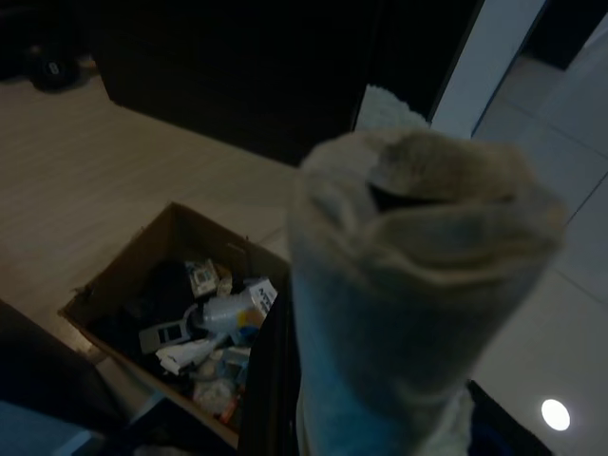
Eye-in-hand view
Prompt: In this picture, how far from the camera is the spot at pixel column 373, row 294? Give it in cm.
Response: 8.1 cm

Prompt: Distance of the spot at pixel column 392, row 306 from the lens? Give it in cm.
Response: 8.1 cm

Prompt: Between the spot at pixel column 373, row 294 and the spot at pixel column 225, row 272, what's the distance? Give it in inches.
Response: 29.9 in

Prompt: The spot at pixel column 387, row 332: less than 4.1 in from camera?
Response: yep

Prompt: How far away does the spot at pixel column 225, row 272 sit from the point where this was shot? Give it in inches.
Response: 32.0 in

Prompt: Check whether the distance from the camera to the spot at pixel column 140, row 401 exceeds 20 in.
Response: yep

